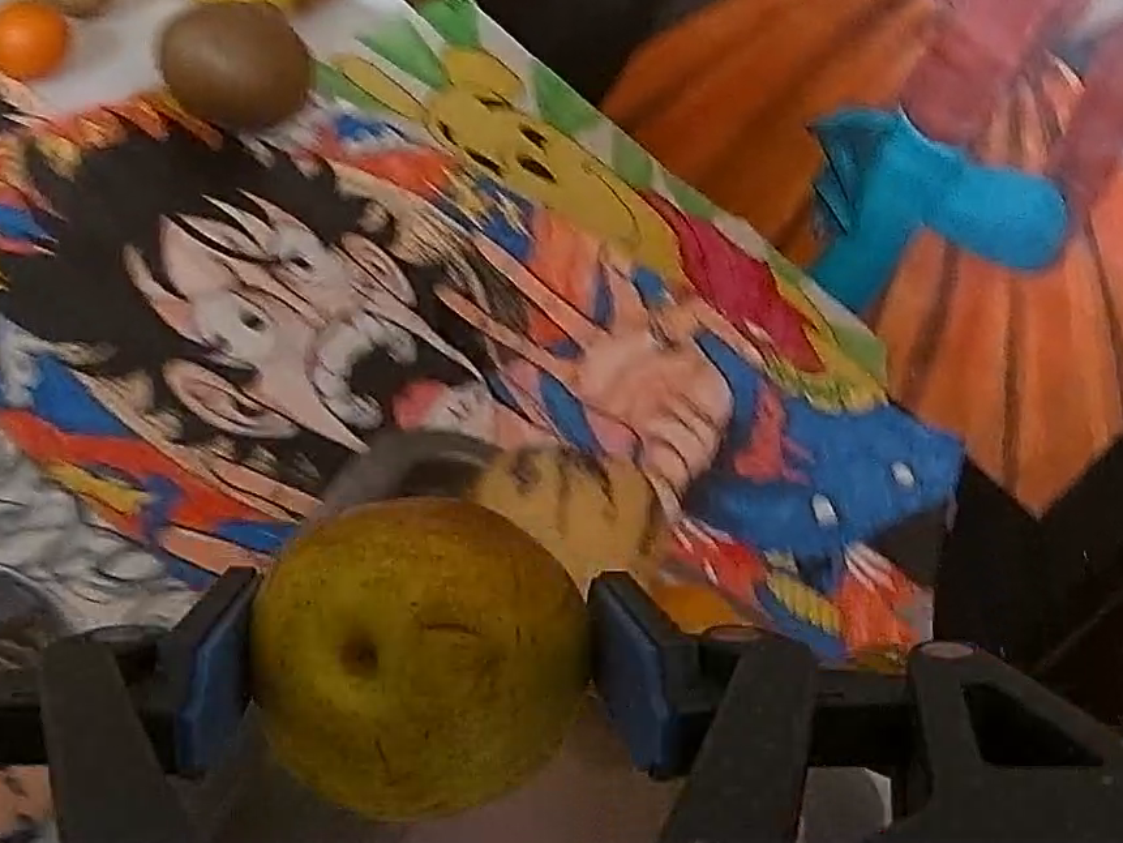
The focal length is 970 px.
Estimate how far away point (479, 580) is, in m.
0.122
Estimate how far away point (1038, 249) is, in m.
0.727
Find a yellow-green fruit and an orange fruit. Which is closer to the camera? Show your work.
Yellow-green fruit: at (421, 645), depth ≈ 11.7 cm
Orange fruit: at (24, 31), depth ≈ 31.0 cm
Depths: 11.7 < 31.0
Closer to the camera: yellow-green fruit
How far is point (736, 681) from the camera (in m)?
0.088
